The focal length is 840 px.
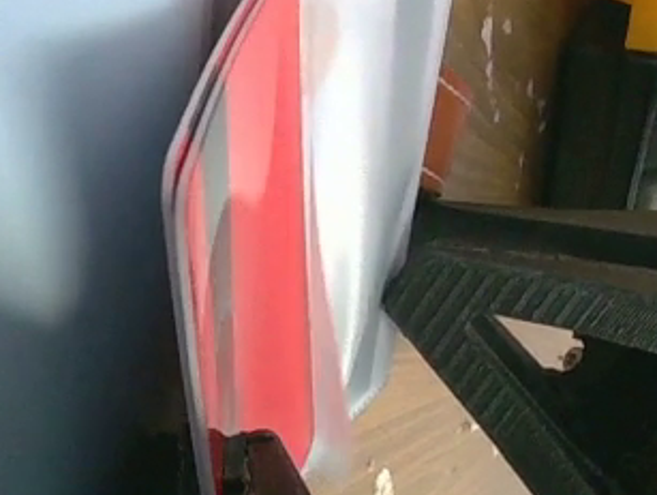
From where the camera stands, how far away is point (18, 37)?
6.2cm

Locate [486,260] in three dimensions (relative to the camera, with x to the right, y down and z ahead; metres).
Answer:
(0.028, 0.002, 0.154)

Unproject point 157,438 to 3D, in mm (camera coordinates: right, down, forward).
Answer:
(-19, 21, 91)

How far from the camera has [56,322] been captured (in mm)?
74

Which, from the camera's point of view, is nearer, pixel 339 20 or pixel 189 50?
pixel 189 50

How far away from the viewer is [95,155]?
0.244 ft

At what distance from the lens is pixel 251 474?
82 mm

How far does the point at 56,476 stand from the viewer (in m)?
0.079

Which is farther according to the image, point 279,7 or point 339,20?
point 339,20

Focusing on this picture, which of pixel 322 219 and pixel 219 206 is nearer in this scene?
pixel 219 206

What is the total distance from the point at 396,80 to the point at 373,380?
6.1cm

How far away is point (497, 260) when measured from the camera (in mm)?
155

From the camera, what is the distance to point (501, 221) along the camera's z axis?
176mm

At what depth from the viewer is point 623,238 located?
17.9 centimetres

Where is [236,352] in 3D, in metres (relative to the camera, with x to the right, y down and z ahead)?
(-0.011, 0.012, 0.097)

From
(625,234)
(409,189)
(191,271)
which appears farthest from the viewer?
(625,234)

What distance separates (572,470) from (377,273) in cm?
5.1

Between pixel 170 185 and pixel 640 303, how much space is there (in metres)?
0.100

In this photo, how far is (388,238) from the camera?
0.501ft

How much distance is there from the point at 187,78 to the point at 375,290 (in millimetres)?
77

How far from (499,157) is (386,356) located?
0.112 metres

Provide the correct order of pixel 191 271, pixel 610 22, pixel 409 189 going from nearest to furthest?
pixel 191 271 < pixel 409 189 < pixel 610 22
